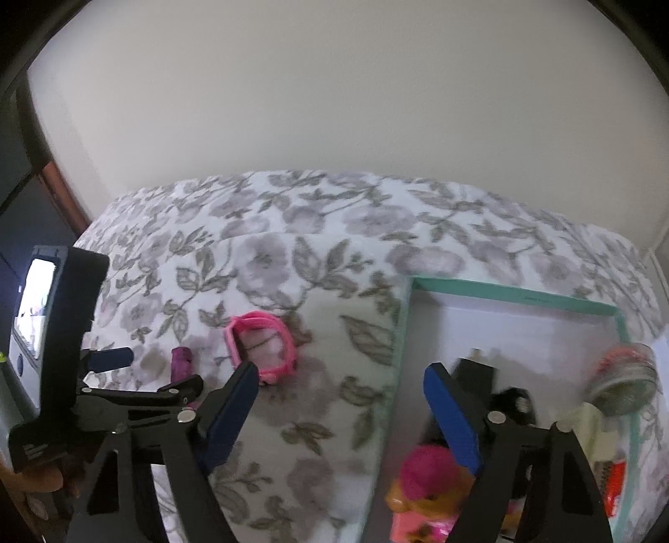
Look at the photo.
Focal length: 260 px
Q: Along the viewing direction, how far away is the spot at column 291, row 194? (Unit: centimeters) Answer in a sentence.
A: From where the picture was taken, the spot at column 291, row 194 is about 32.0 cm away.
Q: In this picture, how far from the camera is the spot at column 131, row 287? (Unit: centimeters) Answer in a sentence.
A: Along the camera's viewing axis, the spot at column 131, row 287 is 26.4 cm out.
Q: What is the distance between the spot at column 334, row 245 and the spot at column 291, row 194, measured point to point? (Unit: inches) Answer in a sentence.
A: The Euclidean distance from the spot at column 334, row 245 to the spot at column 291, row 194 measures 5.0 in.
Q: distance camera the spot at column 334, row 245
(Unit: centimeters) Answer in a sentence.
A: From the lens, the spot at column 334, row 245 is about 24.6 cm away.
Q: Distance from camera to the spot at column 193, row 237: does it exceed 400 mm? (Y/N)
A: N
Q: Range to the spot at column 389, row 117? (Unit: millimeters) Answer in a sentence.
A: The distance between the lens and the spot at column 389, row 117 is 274 mm.
